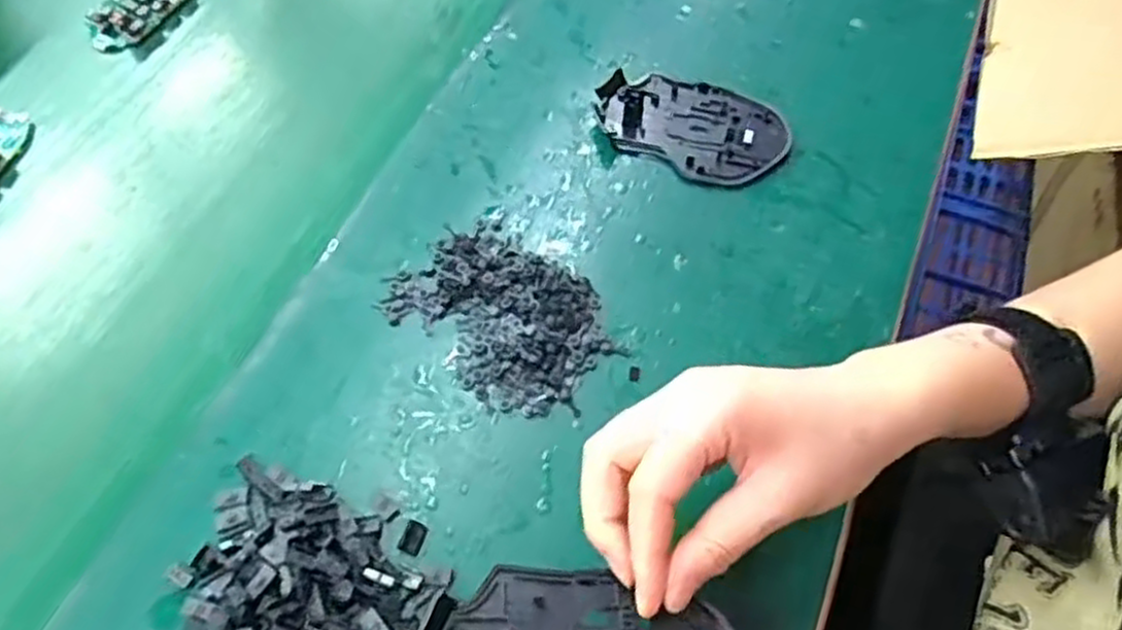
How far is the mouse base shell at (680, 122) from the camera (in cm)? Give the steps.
Endpoints: (595, 90), (786, 160)
Actual size ≈ 12.5 cm
Apparent size = sqrt((786 - 595)^2 + (160 - 90)^2) = 203 px
Focal length ≈ 770 px
Distance from the camera = focal length * actual size / apparent size = 770 * 12.5 / 203 = 47.4 cm
